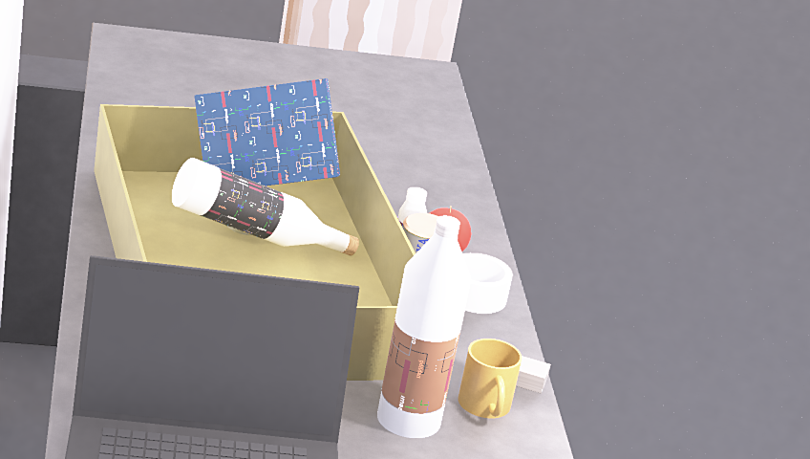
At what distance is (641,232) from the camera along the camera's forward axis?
204.43 inches

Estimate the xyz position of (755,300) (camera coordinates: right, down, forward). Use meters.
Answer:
(0.926, 0.188, 4.961)

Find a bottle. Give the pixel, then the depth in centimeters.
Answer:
(253, 208), 278.9 centimeters

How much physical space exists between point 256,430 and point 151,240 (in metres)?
0.514

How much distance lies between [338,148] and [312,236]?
285 mm

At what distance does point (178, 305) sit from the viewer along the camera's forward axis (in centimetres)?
240.5

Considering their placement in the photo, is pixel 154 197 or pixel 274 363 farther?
pixel 154 197

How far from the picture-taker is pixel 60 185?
403.5cm

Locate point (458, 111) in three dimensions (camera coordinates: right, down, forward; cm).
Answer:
(9.8, -21.7, 345.6)

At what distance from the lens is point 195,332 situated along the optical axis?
241.5 centimetres

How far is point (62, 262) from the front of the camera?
13.547 ft

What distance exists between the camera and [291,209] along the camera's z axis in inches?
111.14

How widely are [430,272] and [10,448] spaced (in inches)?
68.79

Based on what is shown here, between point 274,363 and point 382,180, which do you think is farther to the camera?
point 382,180

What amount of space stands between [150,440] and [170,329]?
0.472 feet

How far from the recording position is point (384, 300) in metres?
2.819

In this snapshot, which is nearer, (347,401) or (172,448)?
(172,448)

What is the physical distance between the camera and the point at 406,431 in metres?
2.520
